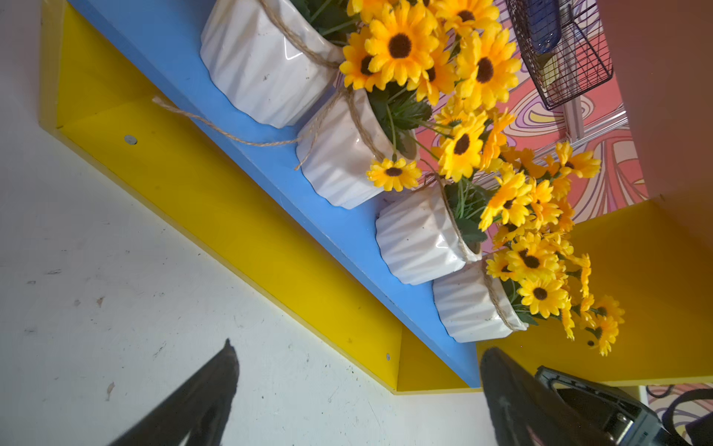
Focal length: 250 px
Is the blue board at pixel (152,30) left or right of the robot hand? Left
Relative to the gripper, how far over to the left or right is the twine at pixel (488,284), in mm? 141mm to the right
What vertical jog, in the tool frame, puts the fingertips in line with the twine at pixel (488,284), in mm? 92mm down
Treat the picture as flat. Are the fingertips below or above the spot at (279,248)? Below
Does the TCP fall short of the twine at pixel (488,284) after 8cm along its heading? Yes
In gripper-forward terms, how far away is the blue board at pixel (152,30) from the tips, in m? Approximately 0.130m
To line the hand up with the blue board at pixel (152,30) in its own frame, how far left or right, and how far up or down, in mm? 131mm to the left, then 117mm up
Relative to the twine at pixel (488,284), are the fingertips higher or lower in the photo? Lower
